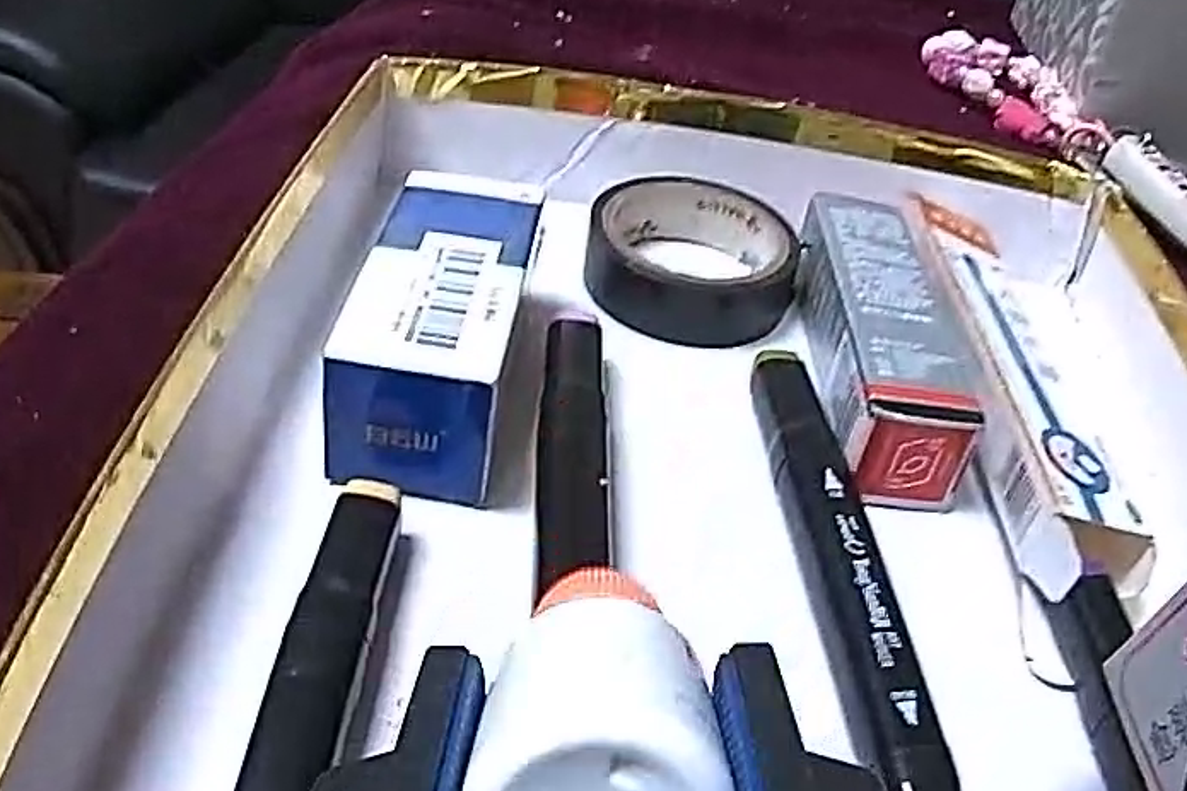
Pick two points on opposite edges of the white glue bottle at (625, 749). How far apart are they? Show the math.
Physical size ≈ 2.5 cm
Endpoints: (463, 790), (720, 726)
Apparent size = √((720 − 463)² + (790 − 726)²) = 265 px
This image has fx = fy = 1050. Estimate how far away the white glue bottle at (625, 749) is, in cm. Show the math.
Distance = focal length × physical size / apparent size = 1050 × 2.5 / 265 = 9.9 cm
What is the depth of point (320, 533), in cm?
20.3
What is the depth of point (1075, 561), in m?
0.197
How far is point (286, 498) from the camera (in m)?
0.209
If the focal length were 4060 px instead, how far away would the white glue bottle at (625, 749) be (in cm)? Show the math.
Distance = focal length × physical size / apparent size = 4060 × 2.5 / 265 = 38.3 cm
